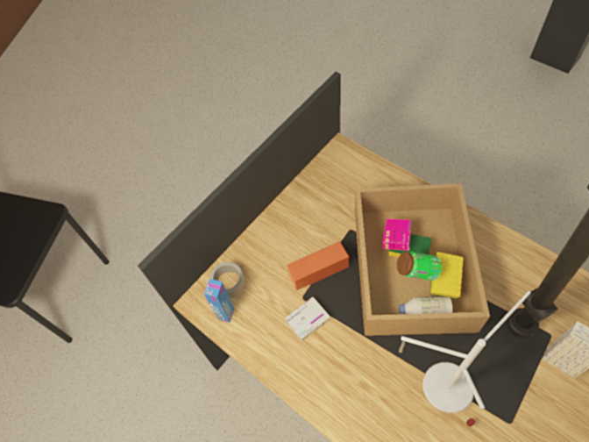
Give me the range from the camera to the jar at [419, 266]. In this image, the depth of the jar at [419, 266] is roughly 4.4 feet.
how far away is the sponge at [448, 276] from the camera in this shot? Seen from the camera, the sponge at [448, 276] lies at a depth of 4.6 feet.
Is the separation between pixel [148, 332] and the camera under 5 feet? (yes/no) no
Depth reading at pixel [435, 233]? Looking through the camera, pixel [435, 233] is about 5.1 feet away.
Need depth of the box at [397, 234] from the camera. In camera coordinates, the box at [397, 234] has a depth of 4.9 feet.
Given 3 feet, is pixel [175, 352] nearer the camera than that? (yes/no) no
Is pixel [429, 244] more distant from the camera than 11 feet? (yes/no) no
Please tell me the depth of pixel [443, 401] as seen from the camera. The picture puts pixel [443, 401] at a depth of 4.3 feet.
